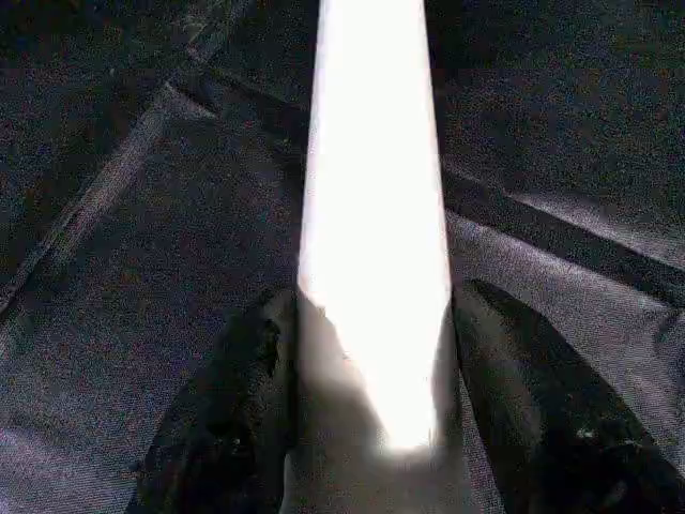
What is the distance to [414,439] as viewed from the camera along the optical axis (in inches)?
3.28

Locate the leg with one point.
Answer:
[374, 213]

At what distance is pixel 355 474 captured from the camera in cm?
8.1

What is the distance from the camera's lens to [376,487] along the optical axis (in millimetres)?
80
